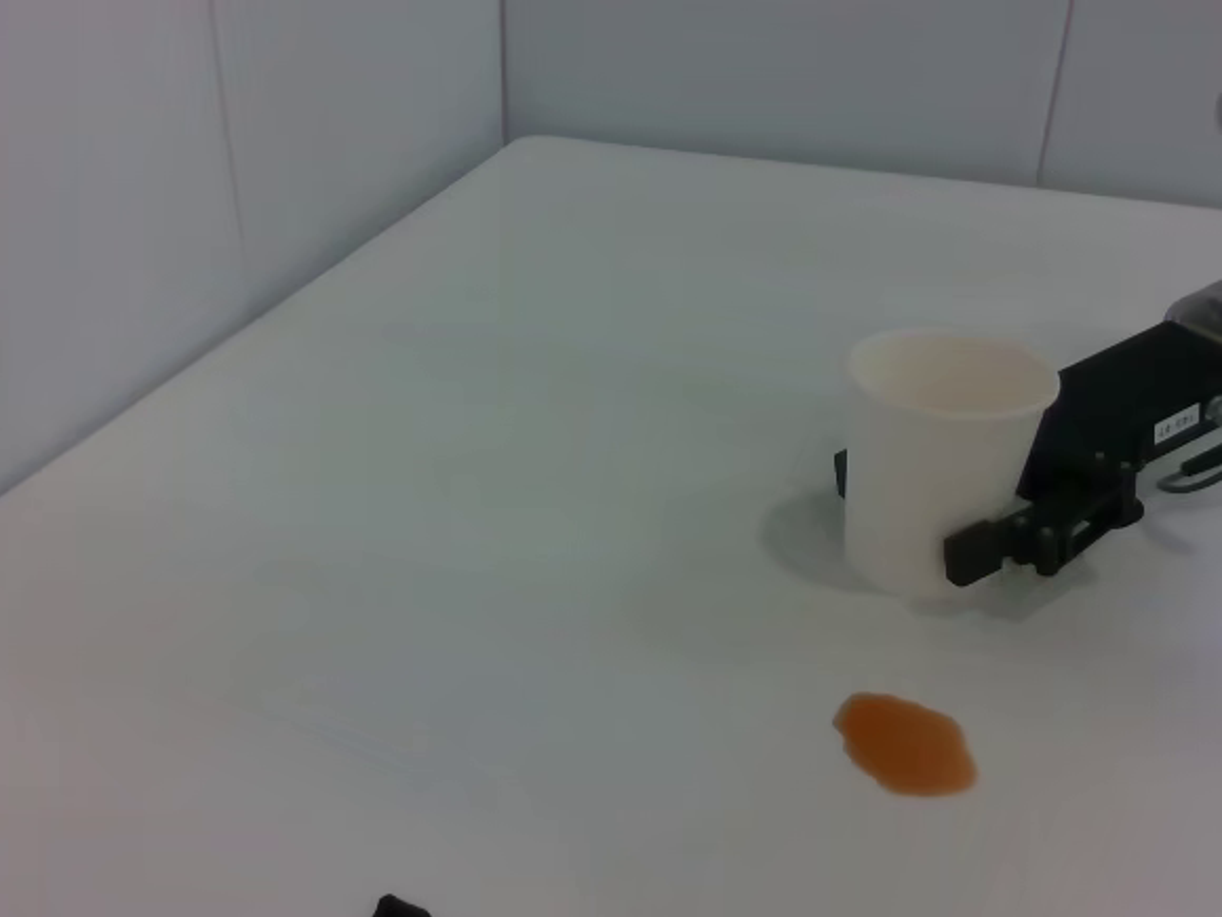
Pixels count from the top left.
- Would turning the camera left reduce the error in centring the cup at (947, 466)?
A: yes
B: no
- B
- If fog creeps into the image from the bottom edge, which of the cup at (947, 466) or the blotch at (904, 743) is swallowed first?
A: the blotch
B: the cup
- A
